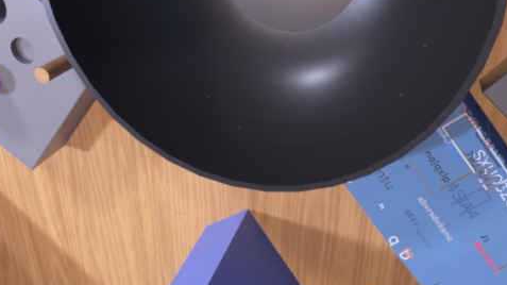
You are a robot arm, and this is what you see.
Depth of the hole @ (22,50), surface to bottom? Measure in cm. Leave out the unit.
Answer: 0.5
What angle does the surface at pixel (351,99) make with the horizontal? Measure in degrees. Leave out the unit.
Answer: 49
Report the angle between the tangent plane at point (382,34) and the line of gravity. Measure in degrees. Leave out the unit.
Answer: 51
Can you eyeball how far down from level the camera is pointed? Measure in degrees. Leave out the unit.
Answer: 59
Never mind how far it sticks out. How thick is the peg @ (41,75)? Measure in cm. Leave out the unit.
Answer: 0.7
